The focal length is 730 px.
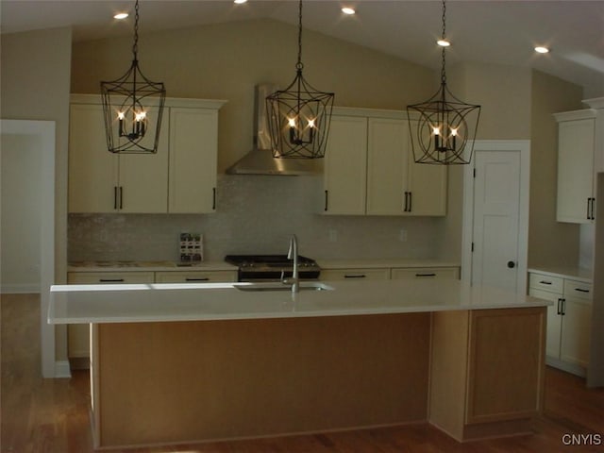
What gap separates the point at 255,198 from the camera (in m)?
7.05

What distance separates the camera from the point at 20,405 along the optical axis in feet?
17.0

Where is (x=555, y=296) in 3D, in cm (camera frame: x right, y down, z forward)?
(223, 62, 643)

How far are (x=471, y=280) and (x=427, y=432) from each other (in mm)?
2621

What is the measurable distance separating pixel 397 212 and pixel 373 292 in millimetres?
2501

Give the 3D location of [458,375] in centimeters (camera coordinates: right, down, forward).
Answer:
(99, 94, 461)

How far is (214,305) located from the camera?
13.6ft

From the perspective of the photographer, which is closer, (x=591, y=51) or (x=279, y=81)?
(x=591, y=51)

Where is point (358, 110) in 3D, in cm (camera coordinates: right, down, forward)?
(54, -110, 696)

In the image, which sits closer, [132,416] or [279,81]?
[132,416]

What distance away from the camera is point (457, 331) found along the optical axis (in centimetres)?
462

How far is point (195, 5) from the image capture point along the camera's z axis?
19.8 ft

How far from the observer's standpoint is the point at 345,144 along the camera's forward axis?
6.95 m

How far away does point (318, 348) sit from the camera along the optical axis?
4.67 m

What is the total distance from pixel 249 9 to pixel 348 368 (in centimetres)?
356

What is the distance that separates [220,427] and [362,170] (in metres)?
3.28

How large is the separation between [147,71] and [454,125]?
298 cm

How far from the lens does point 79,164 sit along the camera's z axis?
6.21 metres

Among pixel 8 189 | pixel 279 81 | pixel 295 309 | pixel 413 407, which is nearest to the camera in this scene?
pixel 295 309

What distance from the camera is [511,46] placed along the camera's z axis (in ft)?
20.7

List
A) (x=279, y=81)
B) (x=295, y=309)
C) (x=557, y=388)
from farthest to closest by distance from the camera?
(x=279, y=81) → (x=557, y=388) → (x=295, y=309)

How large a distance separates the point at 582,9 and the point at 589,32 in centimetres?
44

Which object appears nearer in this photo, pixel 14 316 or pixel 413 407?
pixel 413 407
